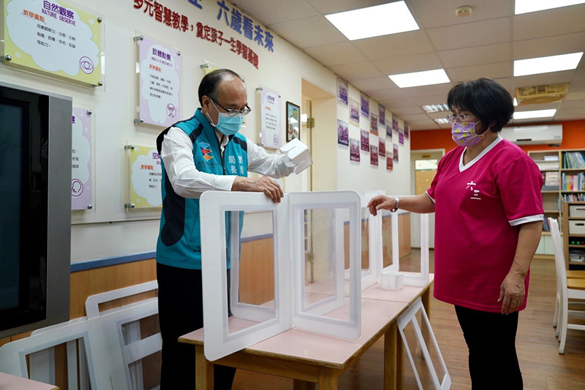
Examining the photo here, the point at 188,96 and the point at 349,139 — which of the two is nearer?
the point at 188,96

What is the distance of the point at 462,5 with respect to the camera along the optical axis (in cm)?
335

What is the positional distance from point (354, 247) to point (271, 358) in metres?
0.45

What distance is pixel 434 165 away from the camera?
383 inches

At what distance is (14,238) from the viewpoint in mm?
1184

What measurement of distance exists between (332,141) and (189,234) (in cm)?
357

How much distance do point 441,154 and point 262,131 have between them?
23.0 feet

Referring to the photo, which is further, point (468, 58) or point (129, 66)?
point (468, 58)

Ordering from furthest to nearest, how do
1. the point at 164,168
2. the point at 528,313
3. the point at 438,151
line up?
the point at 438,151
the point at 528,313
the point at 164,168

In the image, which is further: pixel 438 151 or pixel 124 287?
pixel 438 151

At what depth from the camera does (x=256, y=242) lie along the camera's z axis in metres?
1.45

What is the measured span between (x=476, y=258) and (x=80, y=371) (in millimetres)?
1762

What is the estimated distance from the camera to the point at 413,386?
2.67 m

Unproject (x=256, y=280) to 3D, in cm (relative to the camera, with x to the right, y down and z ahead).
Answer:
(-13, 30, 155)

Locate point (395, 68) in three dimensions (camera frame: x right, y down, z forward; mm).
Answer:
(1180, -1445, 5051)

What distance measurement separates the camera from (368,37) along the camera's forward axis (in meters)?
4.04

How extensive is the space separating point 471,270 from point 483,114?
0.57 metres

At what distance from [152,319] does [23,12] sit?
5.16 ft

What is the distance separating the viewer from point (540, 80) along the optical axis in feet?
18.4

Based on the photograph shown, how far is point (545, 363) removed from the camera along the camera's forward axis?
3.03 m

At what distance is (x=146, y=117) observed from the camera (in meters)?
2.40

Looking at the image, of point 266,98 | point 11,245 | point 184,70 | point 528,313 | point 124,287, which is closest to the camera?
point 11,245

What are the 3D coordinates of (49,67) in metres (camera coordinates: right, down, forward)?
(-1.04, -0.55, 1.90)
